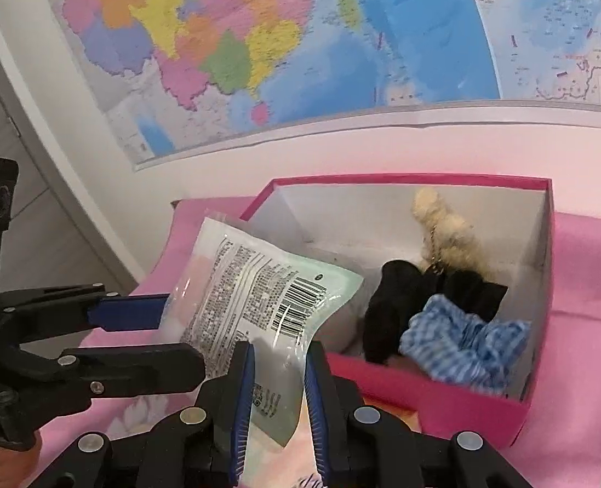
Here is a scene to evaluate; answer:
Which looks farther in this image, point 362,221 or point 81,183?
point 81,183

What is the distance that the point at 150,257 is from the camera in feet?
4.015

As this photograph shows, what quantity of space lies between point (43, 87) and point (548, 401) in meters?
1.437

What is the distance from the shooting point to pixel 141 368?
0.101m

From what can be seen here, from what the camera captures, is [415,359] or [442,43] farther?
[442,43]

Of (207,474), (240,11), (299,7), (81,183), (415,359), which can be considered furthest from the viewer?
(81,183)

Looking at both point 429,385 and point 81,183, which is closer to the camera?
point 429,385

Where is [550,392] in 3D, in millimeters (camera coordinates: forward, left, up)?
(175, -181, -101)

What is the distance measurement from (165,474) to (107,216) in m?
1.479

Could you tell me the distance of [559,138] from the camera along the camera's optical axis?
0.202 metres

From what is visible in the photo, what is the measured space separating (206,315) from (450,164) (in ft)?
0.842

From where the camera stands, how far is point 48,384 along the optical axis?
0.076 meters

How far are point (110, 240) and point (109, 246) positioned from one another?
0.094 ft

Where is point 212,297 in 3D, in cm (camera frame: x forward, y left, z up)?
(14.7, 3.9, -2.4)

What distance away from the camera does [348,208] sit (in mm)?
343

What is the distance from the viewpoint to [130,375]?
0.097 meters

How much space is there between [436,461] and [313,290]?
7.2 cm

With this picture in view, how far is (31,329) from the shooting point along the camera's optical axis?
0.127 metres

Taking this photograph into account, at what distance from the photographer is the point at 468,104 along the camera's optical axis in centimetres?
23.9

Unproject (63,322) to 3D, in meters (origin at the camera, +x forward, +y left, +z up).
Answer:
(0.144, 0.125, -0.040)

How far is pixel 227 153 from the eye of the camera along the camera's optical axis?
0.489m

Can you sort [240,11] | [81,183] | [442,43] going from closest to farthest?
1. [442,43]
2. [240,11]
3. [81,183]

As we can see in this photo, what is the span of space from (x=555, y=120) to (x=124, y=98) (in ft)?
2.258
